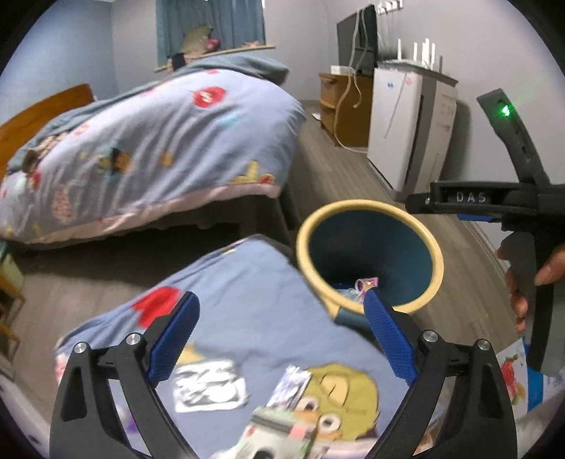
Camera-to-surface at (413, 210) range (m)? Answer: 0.171
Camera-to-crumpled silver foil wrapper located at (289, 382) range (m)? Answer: 0.218
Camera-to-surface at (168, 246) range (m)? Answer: 0.728
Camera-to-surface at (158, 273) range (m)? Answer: 0.645
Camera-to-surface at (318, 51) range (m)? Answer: 2.055
